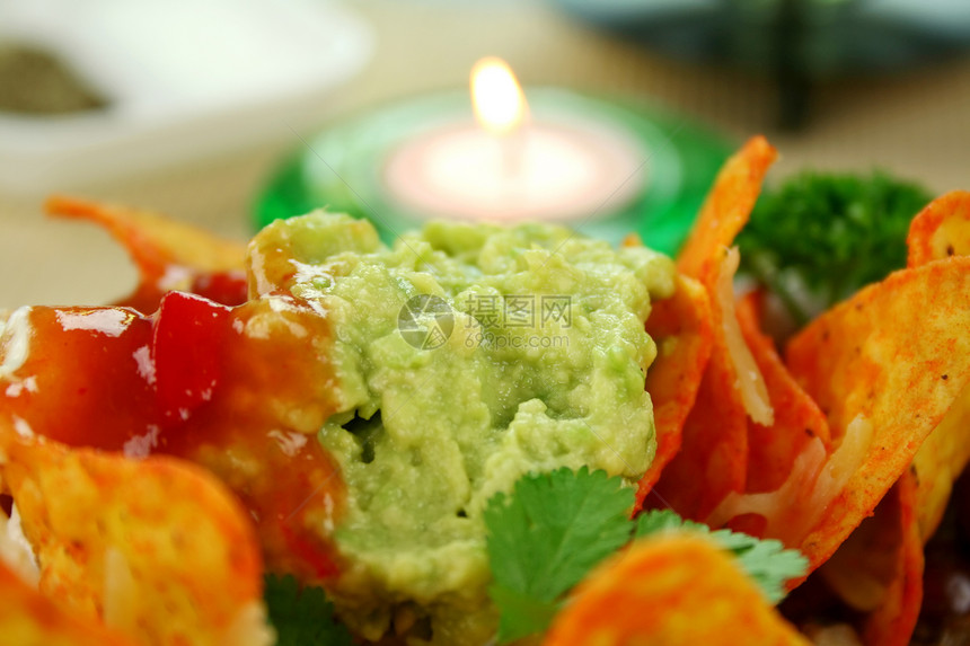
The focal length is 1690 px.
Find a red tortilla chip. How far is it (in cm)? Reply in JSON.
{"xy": [720, 380], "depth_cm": 23.6}
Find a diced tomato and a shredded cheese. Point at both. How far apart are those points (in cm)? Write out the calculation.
Diced tomato: at (186, 352), depth ≈ 20.7 cm
Shredded cheese: at (740, 348), depth ≈ 24.0 cm
Difference across the image ≈ 7.3 cm
Depth difference = 24.0 - 20.7 = 3.3 cm
Distance = √(difference across the image² + depth difference²) = √(7.3² + 3.3²) = 8.0 cm
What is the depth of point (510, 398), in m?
0.215
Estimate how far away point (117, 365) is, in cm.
20.9
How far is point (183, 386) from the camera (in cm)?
20.6
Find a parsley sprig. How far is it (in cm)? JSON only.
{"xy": [583, 539], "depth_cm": 20.2}
